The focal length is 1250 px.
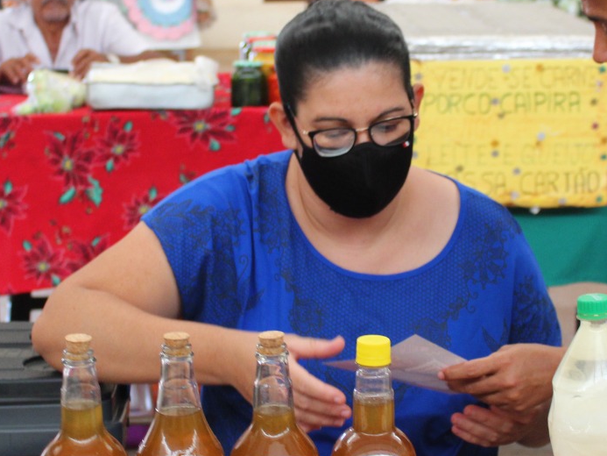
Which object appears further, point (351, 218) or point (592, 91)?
point (592, 91)

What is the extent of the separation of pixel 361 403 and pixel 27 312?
314 centimetres

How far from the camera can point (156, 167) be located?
390cm

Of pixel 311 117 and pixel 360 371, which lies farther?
pixel 311 117

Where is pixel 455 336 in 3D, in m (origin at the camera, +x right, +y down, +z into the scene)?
(0.23, 0.17, 1.92)

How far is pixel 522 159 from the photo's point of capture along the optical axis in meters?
4.00

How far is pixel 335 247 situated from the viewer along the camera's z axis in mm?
1943

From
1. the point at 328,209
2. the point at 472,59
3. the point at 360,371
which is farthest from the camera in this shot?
the point at 472,59

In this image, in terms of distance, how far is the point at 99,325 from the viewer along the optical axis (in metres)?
1.86

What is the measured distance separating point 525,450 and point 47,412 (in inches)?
85.0

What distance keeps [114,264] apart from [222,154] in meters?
2.03

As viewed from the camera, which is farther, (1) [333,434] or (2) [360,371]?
(1) [333,434]

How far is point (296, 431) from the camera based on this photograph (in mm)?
1356

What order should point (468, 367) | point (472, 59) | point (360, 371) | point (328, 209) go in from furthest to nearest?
point (472, 59) → point (328, 209) → point (468, 367) → point (360, 371)

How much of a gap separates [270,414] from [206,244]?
60 cm

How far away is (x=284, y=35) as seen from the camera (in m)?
1.92

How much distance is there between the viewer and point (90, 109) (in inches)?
155

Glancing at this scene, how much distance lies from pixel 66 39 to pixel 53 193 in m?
1.36

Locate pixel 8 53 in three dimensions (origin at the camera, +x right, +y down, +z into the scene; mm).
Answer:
(-1189, -705, 5086)

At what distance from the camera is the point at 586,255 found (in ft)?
13.7

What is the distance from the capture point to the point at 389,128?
6.04 feet

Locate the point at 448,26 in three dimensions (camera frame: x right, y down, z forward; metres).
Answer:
(0.49, -0.69, 4.25)

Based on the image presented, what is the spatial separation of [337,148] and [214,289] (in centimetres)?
30
